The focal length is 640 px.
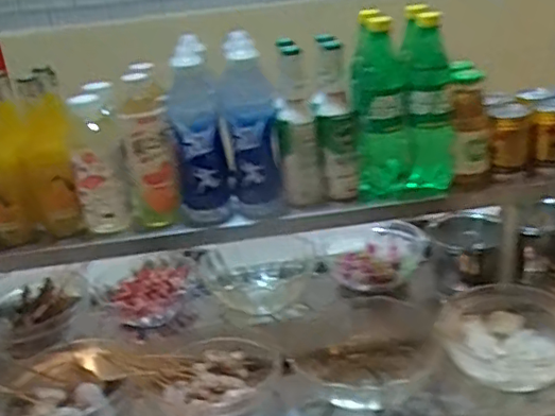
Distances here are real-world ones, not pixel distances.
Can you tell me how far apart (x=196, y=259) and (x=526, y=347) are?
0.67 meters

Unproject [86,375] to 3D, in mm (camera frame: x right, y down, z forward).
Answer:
(-305, 267, 1027)

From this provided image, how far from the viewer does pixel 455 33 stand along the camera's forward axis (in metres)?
2.25

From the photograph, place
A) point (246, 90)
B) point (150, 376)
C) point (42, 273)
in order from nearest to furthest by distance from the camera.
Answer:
point (246, 90) → point (150, 376) → point (42, 273)

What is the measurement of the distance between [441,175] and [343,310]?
27.8cm

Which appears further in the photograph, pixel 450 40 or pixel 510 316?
pixel 450 40

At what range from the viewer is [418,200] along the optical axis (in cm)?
93.9

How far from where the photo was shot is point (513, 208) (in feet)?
3.32

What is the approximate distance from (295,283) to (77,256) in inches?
15.05

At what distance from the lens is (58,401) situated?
1027 mm

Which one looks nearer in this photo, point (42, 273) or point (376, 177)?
point (376, 177)

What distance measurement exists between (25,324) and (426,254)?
2.602 feet

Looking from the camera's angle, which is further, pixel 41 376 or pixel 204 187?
pixel 41 376

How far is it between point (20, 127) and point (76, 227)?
0.17m

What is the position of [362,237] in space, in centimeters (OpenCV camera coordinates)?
(17.0, 5.9, 127.1)

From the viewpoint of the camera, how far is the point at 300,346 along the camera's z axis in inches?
40.00

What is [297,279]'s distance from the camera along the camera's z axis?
3.805 ft

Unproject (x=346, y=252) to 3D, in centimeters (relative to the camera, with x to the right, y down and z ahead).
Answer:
(13.8, 8.8, 126.7)

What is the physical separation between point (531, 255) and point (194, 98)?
0.74 m

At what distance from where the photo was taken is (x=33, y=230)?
979 mm

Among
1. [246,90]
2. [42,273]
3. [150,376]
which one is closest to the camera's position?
[246,90]

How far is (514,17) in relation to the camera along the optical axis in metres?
2.25

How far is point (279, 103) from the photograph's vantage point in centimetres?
90.6
